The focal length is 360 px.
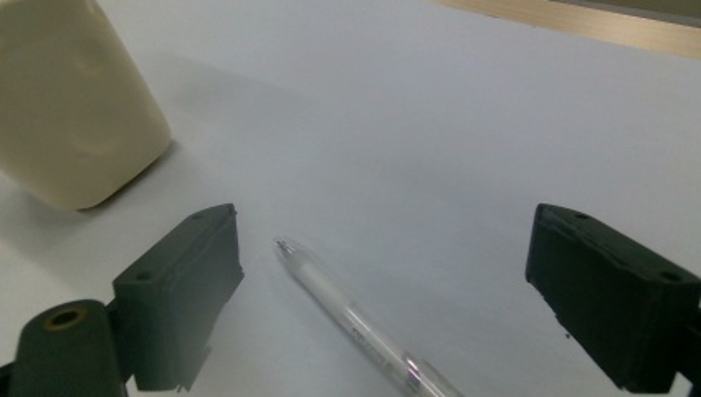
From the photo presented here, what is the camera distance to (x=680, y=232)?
0.178 metres

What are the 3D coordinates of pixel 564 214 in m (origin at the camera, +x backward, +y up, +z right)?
(-0.087, -0.004, 0.052)

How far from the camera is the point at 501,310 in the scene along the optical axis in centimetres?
16.1

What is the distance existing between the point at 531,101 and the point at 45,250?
31.0cm

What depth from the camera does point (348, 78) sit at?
274 millimetres

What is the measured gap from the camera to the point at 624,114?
0.232 metres

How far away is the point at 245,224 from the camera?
0.650 feet

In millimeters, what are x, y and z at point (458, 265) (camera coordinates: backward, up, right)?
(-175, -33, 53)

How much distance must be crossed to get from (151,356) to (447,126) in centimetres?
21.1

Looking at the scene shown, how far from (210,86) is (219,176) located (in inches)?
3.82

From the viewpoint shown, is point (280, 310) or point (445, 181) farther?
point (445, 181)

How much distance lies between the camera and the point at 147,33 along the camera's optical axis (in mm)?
337

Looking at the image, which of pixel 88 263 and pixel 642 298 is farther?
pixel 88 263

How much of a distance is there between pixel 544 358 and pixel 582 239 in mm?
96

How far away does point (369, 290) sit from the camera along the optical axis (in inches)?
6.70

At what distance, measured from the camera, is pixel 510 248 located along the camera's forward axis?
0.179 m

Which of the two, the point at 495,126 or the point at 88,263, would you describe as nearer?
the point at 88,263

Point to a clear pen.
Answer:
[356,318]
